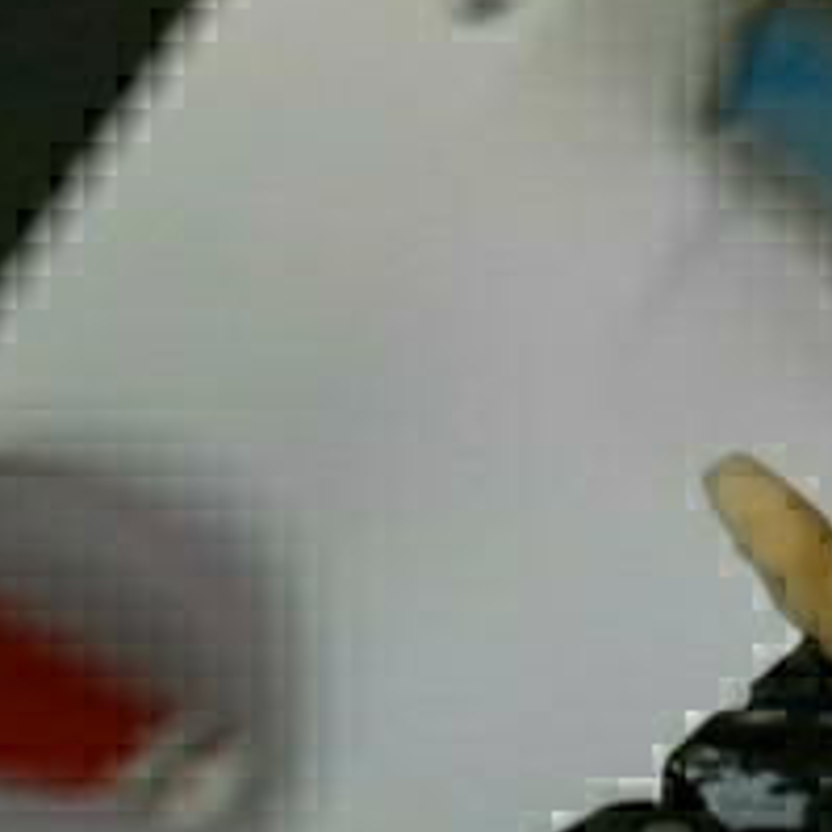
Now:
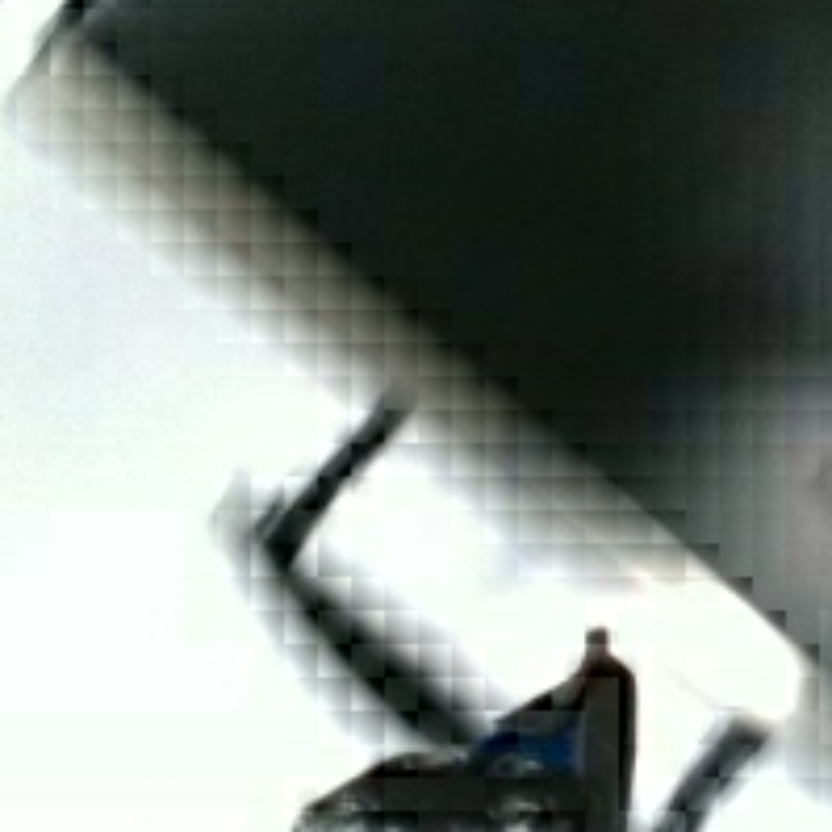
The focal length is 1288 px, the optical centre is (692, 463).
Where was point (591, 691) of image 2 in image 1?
on the gripper
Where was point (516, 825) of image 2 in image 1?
on the gripper
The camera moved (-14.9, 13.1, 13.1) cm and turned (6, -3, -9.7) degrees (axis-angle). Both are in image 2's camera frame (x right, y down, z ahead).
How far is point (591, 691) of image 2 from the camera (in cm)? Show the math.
Same point in image 1: it moves with the camera, so can't triangulate
Estimated depth: about 14.4 cm
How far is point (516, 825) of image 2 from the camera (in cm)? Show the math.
Same point in image 1: it moves with the camera, so can't triangulate
Estimated depth: about 11.4 cm
